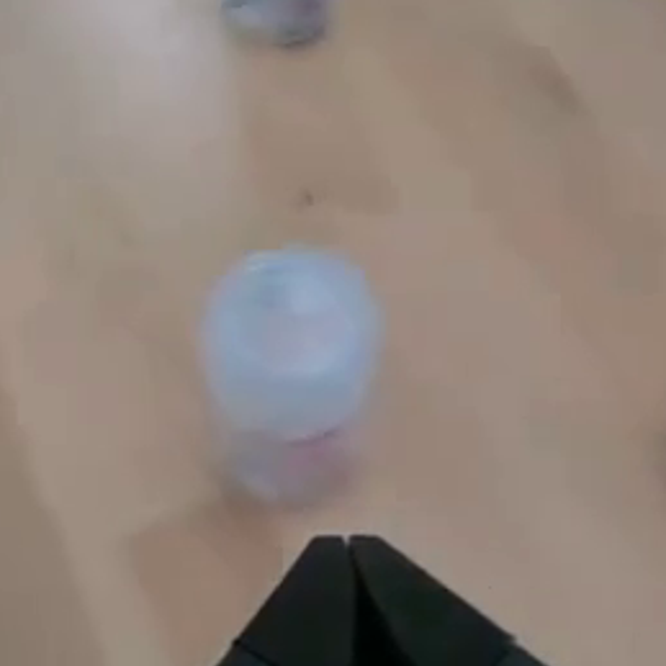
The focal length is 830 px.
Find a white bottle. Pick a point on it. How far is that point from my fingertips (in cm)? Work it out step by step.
Where the fingertips would meet: at (357, 577), depth: about 10.9 cm
White bottle: at (291, 322), depth: about 15.5 cm
Ahead = object depth - fingertip depth = 15.5 - 10.9 = 4.6 cm
Right of the fingertips: about -0.8 cm
Down from the fingertips: about -4.0 cm
Distance = sqrt(ahead^2 + right^2 + down^2) = sqrt(4.6^2 + (-0.8)^2 + (-4.0)^2) = 6.1 cm
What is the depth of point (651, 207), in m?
0.24
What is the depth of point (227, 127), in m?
0.25
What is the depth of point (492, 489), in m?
0.21
